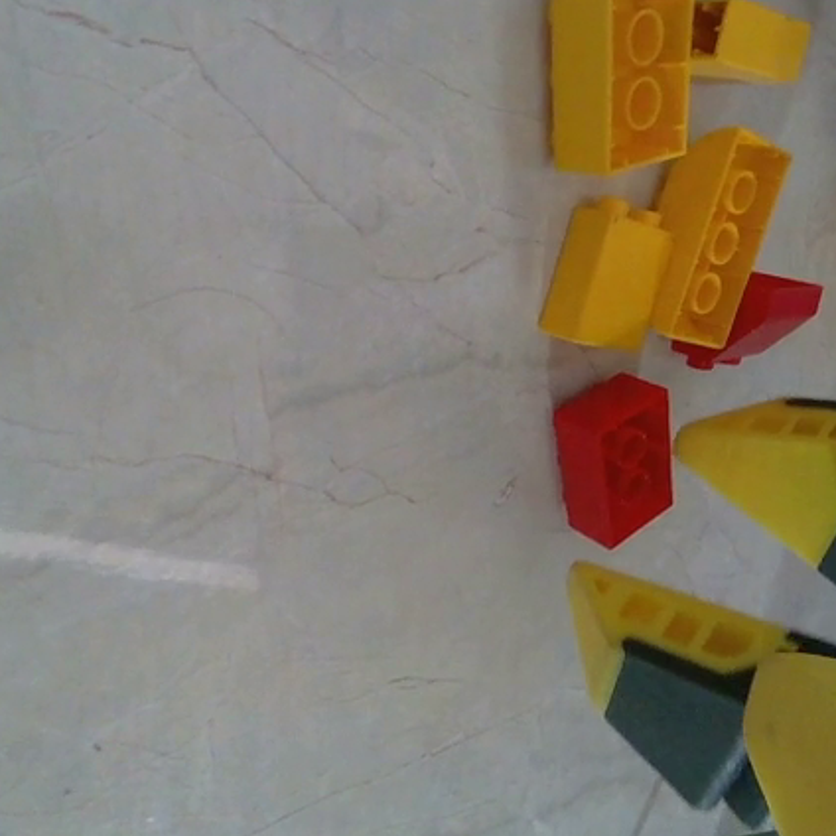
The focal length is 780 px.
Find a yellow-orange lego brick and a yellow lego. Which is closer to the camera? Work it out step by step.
Yellow-orange lego brick: at (722, 188), depth: about 23.4 cm
Yellow lego: at (622, 26), depth: about 19.1 cm
Compare the depths: 19.1 < 23.4
Closer to the camera: yellow lego
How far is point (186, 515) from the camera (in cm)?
19.5
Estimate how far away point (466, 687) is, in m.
0.28
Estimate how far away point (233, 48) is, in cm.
16.4
